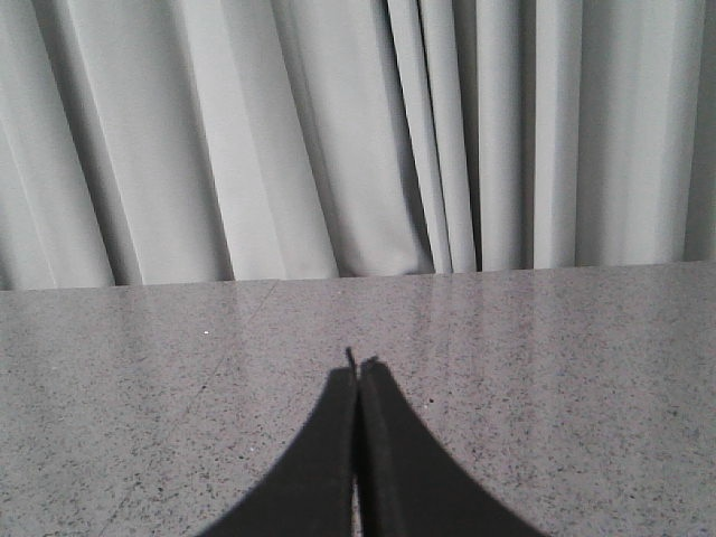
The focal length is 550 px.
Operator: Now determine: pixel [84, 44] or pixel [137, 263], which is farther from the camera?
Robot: pixel [137, 263]
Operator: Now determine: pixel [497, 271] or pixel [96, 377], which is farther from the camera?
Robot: pixel [497, 271]
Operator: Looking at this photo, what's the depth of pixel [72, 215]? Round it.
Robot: roughly 68cm
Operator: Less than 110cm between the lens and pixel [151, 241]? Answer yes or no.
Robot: yes
